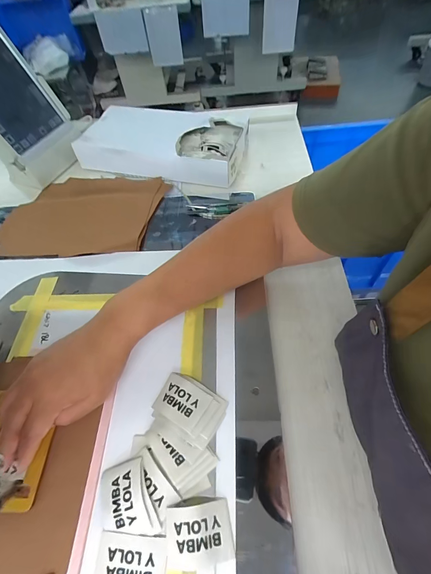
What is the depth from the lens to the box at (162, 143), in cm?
56.4
